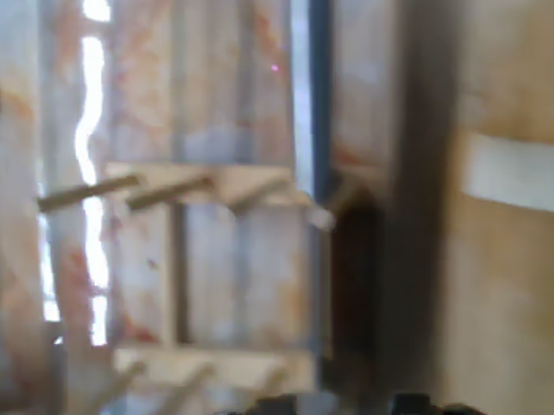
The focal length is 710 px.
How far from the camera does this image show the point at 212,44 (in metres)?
0.408

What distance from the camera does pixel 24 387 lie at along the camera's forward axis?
1.567ft

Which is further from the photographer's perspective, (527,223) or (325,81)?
(527,223)

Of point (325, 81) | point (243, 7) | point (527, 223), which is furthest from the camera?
point (243, 7)

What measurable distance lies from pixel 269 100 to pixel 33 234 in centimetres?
17.1

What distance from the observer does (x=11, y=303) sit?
1.542 ft

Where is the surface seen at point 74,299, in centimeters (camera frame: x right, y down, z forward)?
(-12.3, 5.6, 45.7)

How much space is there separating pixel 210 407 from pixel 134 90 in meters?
0.196

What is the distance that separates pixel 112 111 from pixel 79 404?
18.7cm

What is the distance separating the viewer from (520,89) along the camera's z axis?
13.84 inches

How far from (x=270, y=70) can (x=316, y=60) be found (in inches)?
4.38

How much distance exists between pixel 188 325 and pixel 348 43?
7.59 inches

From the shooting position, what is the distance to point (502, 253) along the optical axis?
368 mm

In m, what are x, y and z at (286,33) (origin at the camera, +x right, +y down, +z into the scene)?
(0.005, -0.096, 0.396)

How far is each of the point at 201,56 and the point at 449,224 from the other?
6.62 inches

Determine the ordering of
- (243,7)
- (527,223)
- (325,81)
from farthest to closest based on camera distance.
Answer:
(243,7)
(527,223)
(325,81)

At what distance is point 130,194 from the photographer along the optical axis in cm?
43.1

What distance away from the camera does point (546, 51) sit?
34.5 cm

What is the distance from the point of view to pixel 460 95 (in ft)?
1.181

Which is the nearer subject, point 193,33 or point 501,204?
point 501,204

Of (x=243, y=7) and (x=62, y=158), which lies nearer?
(x=243, y=7)

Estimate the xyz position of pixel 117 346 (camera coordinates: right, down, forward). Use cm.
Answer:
(-9.7, 8.6, 45.5)

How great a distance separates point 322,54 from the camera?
11.74 inches
